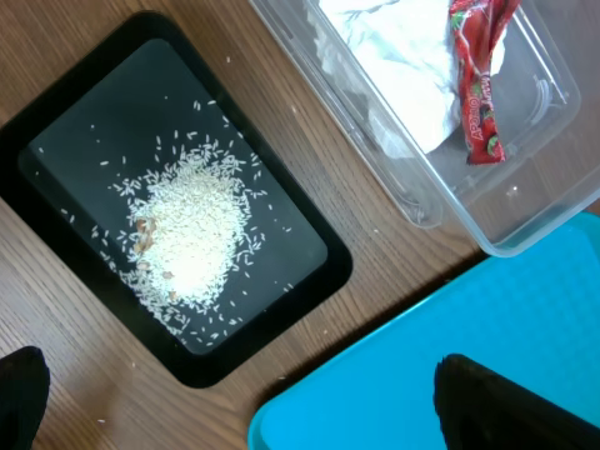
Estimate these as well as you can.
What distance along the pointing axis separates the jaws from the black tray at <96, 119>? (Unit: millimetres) 277 mm.
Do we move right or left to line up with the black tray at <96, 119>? Left.
